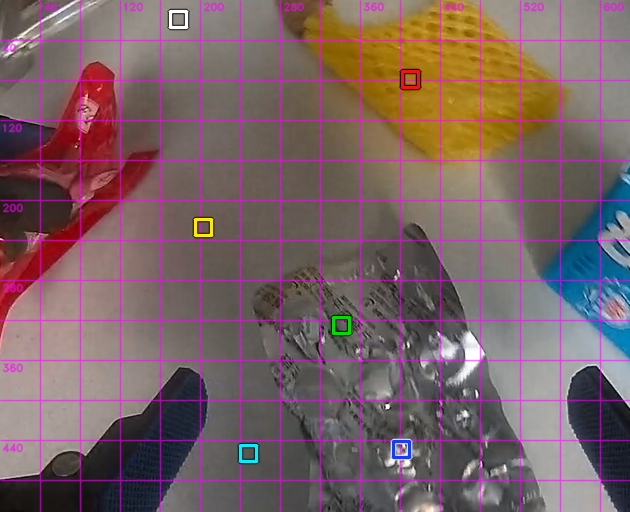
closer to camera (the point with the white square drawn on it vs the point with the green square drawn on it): the point with the green square drawn on it
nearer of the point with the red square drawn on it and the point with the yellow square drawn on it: the point with the red square drawn on it
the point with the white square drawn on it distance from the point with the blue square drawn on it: 26.0 centimetres
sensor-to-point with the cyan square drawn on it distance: 13.0 centimetres
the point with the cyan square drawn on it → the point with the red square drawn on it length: 13.7 centimetres
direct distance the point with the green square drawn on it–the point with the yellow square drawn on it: 6.6 centimetres
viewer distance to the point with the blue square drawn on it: 12.3 centimetres
